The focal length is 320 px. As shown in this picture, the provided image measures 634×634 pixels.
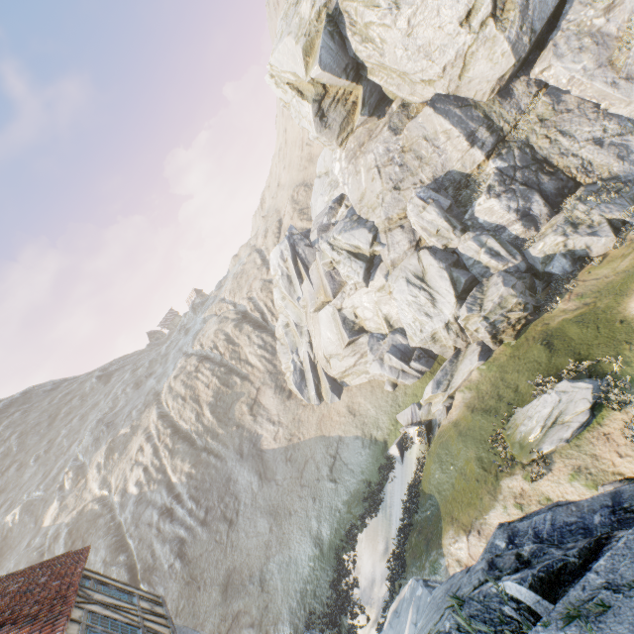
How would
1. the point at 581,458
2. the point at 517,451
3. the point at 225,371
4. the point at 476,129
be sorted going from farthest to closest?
1. the point at 225,371
2. the point at 476,129
3. the point at 517,451
4. the point at 581,458

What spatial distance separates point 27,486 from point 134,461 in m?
33.2

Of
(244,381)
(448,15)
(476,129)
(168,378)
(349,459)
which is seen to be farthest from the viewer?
(168,378)

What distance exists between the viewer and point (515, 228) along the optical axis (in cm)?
1736

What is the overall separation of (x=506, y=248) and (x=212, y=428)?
32.7 metres

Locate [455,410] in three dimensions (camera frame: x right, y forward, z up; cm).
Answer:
(741, 1700, -502)

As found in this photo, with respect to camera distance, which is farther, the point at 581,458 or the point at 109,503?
the point at 109,503

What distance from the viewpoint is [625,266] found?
42.2 feet

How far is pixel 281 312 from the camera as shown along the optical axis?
3638 cm

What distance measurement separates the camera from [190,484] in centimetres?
3109

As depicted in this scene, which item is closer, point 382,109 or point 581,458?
point 581,458

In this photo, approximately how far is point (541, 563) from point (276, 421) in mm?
28861

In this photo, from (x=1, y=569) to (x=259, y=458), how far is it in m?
40.9

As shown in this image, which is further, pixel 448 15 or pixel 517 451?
pixel 448 15

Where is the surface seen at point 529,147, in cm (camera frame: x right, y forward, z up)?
(1159, 1730, 927)

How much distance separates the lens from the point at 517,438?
12250 mm

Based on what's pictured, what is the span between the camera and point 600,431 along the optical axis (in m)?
10.1

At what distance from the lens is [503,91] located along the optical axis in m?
17.9

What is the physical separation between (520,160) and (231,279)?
4936 cm

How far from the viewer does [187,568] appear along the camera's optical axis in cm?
2553

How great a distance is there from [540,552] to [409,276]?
60.9 feet

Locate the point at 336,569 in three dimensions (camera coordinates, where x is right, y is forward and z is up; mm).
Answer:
(1113, 18266, -14527)

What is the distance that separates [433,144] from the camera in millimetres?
20062
